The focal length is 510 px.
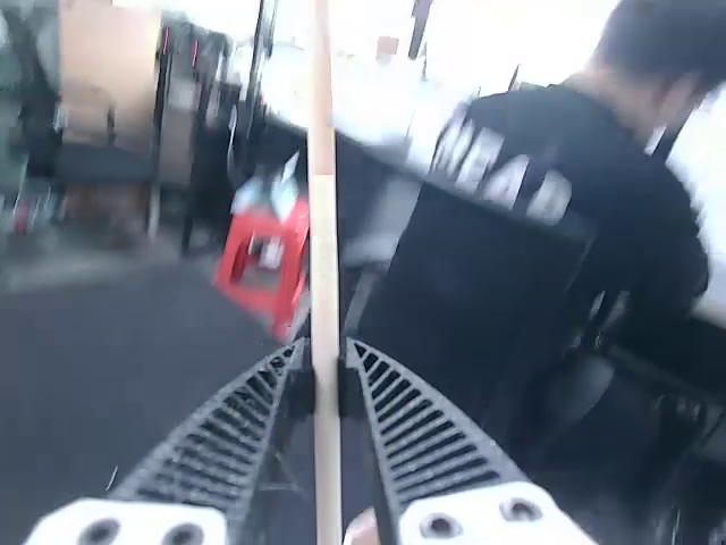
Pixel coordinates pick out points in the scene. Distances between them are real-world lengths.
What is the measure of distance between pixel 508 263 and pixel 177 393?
43.9cm

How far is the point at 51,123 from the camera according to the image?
150.3cm

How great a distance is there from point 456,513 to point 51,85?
5.724 feet

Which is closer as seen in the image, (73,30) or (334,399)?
(334,399)

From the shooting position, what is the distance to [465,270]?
2.338 feet

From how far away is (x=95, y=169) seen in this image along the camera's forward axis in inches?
59.71

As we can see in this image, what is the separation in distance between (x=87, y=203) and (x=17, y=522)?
1716 mm

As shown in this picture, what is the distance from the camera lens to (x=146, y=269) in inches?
23.92

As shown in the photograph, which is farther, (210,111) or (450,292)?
(210,111)

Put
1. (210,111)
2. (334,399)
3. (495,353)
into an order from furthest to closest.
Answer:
(210,111) → (495,353) → (334,399)

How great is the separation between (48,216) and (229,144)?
2.091ft

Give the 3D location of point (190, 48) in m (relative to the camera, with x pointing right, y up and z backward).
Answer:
(-0.545, 0.709, -1.693)

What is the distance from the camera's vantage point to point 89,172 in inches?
58.95

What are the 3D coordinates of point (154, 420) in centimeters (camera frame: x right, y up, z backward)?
(-16.6, -12.8, -42.6)

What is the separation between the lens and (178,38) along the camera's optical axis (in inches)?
65.73

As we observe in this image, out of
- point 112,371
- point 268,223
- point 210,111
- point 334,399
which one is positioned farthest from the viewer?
point 210,111

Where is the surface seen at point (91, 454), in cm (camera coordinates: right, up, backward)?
(-19.8, -14.2, -38.7)

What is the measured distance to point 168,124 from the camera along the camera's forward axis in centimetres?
175.2

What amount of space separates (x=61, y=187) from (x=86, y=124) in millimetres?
265

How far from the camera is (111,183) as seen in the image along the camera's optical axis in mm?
1539

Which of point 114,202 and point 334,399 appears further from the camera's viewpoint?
point 114,202

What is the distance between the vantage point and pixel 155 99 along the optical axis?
5.597 ft

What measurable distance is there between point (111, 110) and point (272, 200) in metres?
0.681
